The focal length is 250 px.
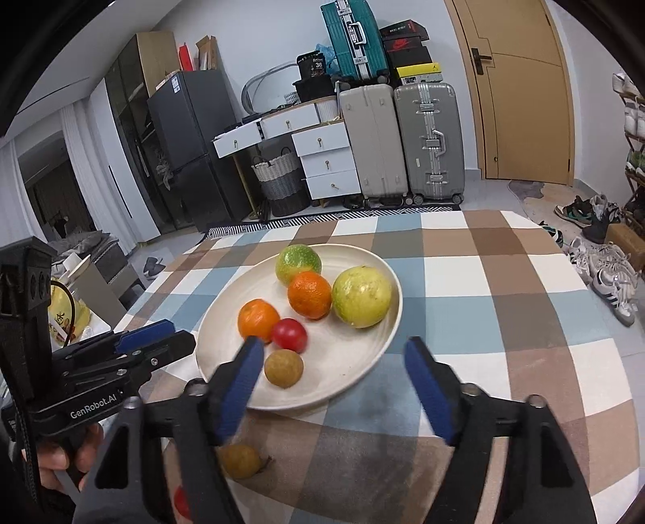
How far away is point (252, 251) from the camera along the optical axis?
1.423 feet

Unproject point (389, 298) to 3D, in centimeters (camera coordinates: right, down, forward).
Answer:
(4.7, 1.6, 21.0)

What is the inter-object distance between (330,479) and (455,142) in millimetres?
1665

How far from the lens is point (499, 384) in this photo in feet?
0.494

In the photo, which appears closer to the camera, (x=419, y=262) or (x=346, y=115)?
(x=419, y=262)

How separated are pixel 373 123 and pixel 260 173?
1.022 meters

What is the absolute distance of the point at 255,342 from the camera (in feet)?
0.357

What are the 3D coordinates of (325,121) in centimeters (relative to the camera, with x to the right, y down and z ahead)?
(-6.0, -107.5, 144.2)

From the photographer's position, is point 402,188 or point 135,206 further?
point 135,206

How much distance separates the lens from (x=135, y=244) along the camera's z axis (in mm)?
2956

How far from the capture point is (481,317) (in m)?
0.206

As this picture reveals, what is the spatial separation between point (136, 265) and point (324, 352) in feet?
10.935

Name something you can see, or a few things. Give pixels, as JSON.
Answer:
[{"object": "dark box", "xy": [312, 63]}]

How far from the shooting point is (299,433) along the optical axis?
166 millimetres

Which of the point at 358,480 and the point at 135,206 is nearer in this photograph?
the point at 358,480

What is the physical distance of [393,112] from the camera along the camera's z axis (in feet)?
4.090

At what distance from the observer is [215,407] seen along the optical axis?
0.212 feet

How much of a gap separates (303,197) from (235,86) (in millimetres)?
1379
